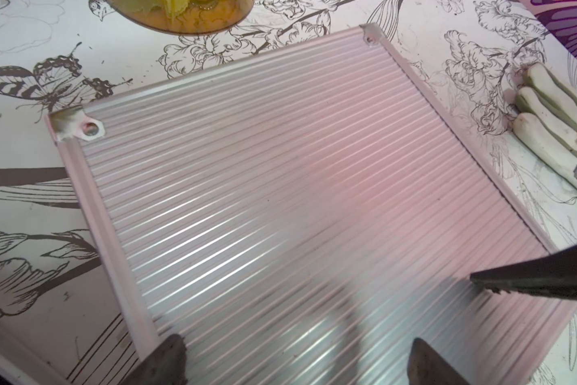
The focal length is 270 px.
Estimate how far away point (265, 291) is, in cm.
11.2
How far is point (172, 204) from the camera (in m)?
0.118
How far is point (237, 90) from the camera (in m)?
0.153
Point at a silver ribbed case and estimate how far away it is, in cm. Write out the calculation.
Pixel: (297, 211)
Edge pixels: (126, 321), (498, 177)
Apparent span = sqrt((498 - 126)**2 + (321 - 177)**2) = 399 px
Actual span ~ 20.5 cm
Depth = focal length * actual span / apparent span = 270 * 20.5 / 399 = 13.9 cm
